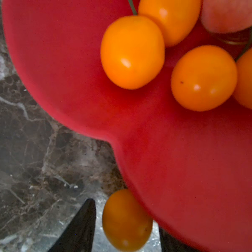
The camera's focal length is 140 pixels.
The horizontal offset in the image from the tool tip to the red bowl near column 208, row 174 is 4 cm to the right.
